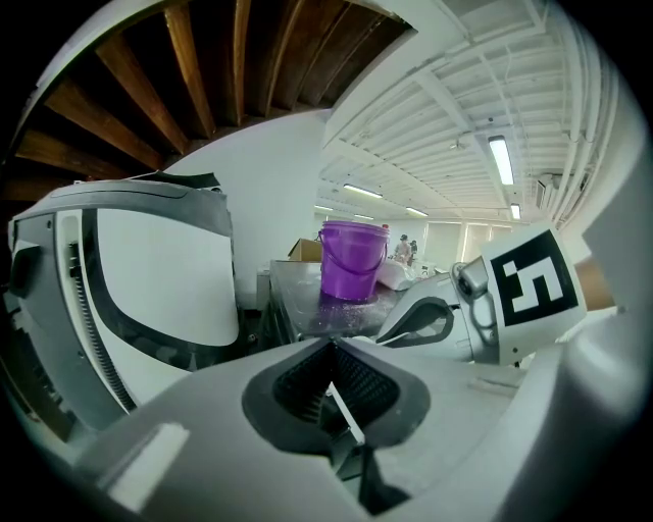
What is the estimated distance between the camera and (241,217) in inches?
52.32

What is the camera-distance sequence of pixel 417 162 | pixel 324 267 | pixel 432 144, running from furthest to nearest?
1. pixel 417 162
2. pixel 432 144
3. pixel 324 267

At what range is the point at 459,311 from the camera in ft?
0.37

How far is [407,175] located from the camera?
287.6 centimetres

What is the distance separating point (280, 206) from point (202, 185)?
3.876ft

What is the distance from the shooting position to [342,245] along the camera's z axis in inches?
12.17

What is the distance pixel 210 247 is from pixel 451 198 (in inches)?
202.83

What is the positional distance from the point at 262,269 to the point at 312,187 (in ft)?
3.56

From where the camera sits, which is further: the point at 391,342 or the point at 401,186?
the point at 401,186

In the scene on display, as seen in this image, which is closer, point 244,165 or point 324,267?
point 324,267

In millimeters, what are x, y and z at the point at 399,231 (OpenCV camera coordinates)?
(2674, -1136, 5380)

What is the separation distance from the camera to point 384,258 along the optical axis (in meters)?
0.34

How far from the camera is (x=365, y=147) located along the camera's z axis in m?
2.20

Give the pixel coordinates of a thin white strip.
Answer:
[344,413]

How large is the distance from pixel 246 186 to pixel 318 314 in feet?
4.94

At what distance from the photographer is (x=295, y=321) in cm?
21.5

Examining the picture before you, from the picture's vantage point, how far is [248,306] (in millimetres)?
1557

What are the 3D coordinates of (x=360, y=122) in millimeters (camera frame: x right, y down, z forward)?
(439, -1866, 1611)
